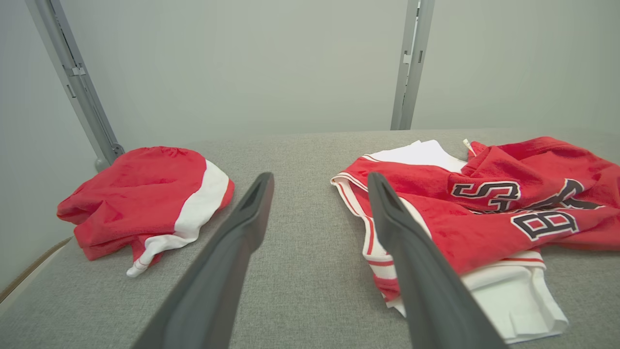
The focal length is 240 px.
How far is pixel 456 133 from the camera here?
1.609 feet

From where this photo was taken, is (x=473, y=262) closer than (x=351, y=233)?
Yes

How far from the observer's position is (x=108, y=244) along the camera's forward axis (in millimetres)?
238

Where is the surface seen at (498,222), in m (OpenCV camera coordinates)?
(0.175, 0.050, 0.213)

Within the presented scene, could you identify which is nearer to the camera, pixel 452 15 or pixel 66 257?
pixel 66 257

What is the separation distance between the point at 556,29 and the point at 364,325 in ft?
3.407

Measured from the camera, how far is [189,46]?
2.232ft

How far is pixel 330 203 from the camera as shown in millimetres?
298

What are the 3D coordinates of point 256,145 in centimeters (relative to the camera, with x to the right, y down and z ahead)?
(-10.2, -4.4, 46.3)

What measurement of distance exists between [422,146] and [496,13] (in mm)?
611

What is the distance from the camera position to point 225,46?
68.6 centimetres

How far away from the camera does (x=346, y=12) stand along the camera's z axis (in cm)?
65.4

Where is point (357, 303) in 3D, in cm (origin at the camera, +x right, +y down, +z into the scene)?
(4.2, 11.7, 20.2)

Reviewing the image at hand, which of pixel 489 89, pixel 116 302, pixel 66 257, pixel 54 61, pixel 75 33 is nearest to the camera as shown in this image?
pixel 116 302

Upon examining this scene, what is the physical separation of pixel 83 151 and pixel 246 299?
74.6 cm

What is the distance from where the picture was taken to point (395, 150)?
1.305 ft

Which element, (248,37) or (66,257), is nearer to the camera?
(66,257)

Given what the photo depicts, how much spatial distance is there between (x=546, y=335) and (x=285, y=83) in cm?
74.6

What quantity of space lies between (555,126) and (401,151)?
455 mm

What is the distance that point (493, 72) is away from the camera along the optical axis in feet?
2.443

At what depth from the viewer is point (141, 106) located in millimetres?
760

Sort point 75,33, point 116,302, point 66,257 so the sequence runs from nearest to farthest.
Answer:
point 116,302
point 66,257
point 75,33

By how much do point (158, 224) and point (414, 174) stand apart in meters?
0.294
